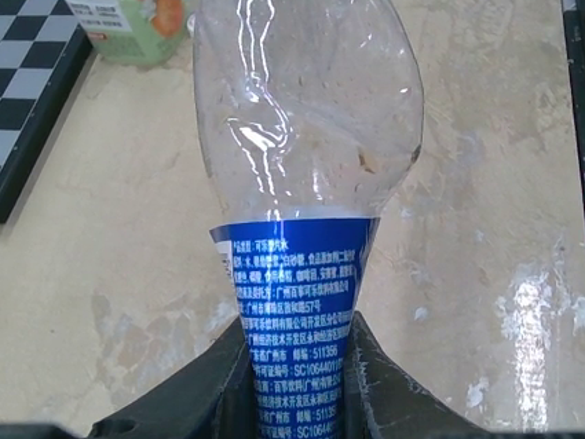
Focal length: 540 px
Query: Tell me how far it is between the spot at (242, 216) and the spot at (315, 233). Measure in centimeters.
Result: 1.4
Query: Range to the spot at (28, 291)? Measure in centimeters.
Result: 40.3
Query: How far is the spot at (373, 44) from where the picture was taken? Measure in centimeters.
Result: 11.3
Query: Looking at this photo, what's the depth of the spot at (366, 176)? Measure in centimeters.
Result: 10.9
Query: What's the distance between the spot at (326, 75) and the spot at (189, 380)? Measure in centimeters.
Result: 6.4
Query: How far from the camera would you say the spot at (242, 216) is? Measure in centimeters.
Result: 10.4
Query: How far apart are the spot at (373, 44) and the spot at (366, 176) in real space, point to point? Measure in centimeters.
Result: 2.9
